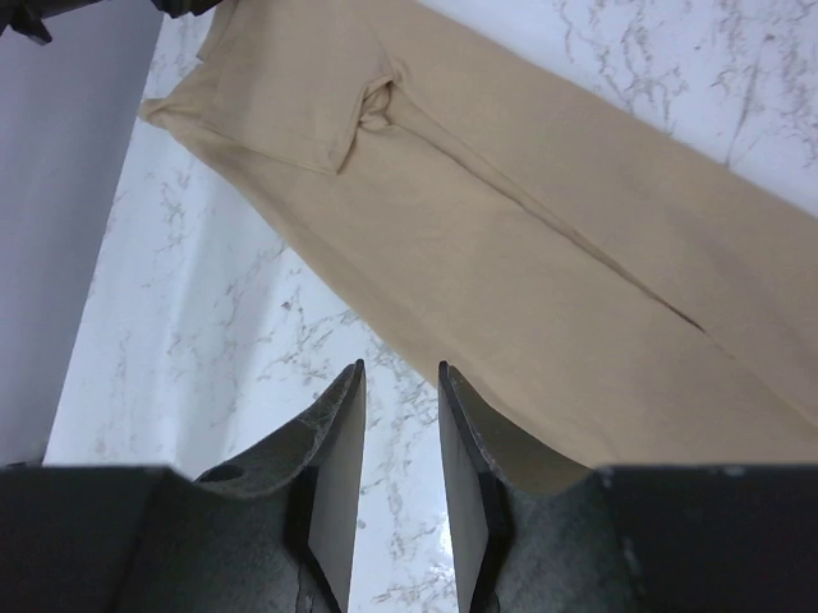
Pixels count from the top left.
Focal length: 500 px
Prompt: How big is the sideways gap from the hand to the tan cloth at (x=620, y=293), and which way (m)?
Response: Right by 0.138m

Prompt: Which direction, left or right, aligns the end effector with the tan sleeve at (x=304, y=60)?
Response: Left

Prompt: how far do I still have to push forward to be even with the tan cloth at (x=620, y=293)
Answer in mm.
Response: Approximately 130mm

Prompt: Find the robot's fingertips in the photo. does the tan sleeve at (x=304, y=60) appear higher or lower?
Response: Higher

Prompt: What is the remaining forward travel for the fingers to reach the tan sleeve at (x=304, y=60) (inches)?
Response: Approximately 15.4in

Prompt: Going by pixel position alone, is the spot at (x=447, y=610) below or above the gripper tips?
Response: Below

